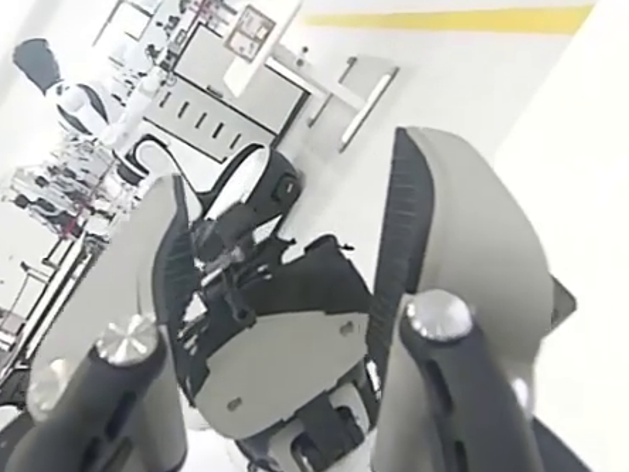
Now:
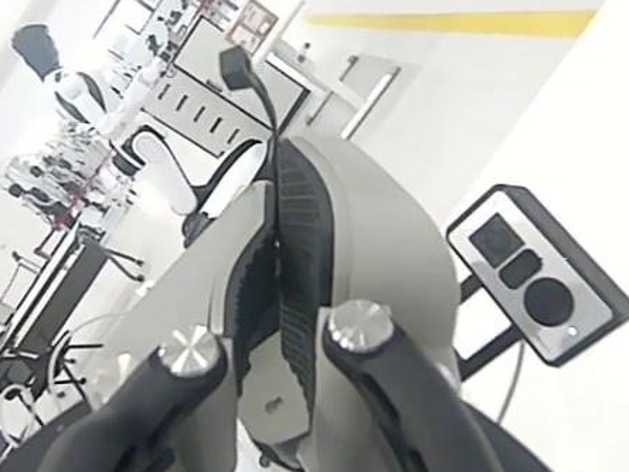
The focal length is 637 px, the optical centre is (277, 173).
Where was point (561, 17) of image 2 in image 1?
[557, 13]
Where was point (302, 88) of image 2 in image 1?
[302, 91]
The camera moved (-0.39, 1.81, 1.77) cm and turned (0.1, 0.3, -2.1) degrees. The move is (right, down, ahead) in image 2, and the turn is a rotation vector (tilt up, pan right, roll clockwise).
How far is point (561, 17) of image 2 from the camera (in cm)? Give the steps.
Match in image 1: (557, 13)
Lens distortion: small
Without the rotation = (557, 13) rotated by (-0.1, -0.3, 2.1) degrees = (559, 25)
Shift in y = 25 − 17 = 8 px, too small to triangulate
Depth by eye ≈ 202.4 cm
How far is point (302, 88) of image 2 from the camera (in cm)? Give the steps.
Match in image 1: (302, 91)
Lens distortion: small
Without the rotation = (302, 91) rotated by (-0.1, -0.3, 2.1) degrees = (302, 93)
Shift in y = 93 − 88 = 5 px, too small to triangulate
Depth by eye ≈ 376.1 cm
